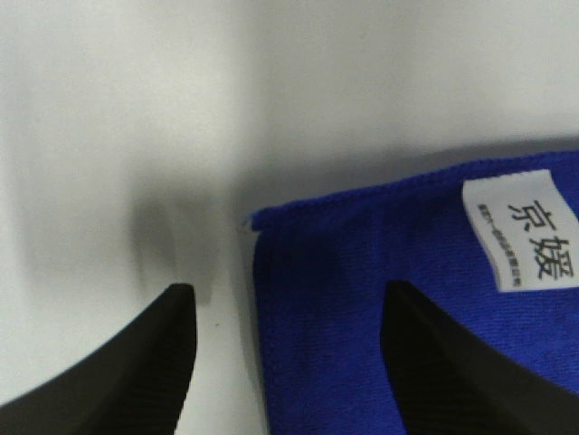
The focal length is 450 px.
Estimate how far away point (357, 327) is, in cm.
14.7
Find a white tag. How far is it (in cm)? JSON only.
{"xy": [524, 231], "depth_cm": 13.3}
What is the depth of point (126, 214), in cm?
13.4
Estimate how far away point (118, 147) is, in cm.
12.9
